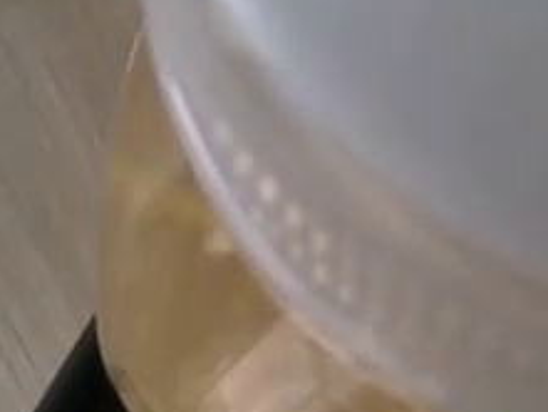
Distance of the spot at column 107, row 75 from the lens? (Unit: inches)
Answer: 15.8 in.
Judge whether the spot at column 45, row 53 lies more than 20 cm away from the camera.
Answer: Yes
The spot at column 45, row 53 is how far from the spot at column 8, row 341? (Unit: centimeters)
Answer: About 13.7 cm apart.
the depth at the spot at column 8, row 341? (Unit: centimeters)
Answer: It's 33.6 cm away.
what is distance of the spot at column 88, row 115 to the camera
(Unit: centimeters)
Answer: I'd estimate 38.9 cm.
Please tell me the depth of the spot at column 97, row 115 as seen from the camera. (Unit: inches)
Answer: Roughly 15.4 in.
